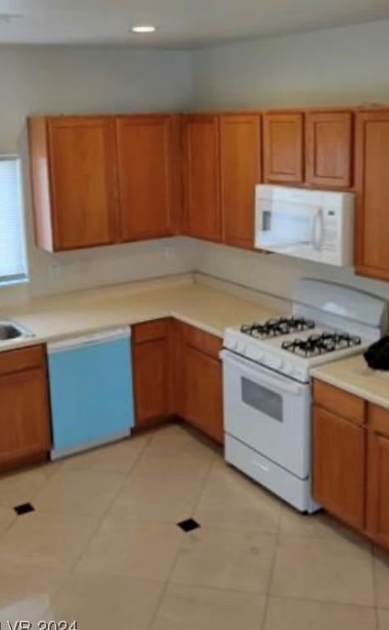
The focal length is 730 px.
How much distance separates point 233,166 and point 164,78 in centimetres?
114

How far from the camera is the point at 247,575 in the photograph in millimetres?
3501

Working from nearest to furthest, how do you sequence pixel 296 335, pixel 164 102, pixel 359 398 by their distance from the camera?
pixel 359 398 → pixel 296 335 → pixel 164 102

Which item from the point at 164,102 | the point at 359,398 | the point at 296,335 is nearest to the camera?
the point at 359,398

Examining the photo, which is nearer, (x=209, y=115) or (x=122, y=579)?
(x=122, y=579)

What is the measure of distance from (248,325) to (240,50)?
6.13 ft

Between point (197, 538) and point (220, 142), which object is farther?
point (220, 142)

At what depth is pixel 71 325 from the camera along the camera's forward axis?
15.3ft

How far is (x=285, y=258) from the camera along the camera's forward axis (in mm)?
4757

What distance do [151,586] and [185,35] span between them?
119 inches

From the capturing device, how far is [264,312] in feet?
16.0

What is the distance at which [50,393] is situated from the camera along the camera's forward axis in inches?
178

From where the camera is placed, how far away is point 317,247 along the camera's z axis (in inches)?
155

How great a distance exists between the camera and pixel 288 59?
14.7 ft

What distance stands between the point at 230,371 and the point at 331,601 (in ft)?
4.85

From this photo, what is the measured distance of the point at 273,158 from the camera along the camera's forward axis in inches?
167

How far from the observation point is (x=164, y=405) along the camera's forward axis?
5070 millimetres

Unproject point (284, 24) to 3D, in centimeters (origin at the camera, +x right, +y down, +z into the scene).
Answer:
(47, -152, 386)

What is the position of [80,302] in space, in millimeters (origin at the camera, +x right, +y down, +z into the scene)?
(-803, -87, 5183)

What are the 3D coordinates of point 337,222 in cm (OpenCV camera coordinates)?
(74, -48, 378)

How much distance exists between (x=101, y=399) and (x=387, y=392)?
201 centimetres

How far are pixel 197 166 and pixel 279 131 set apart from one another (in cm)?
94
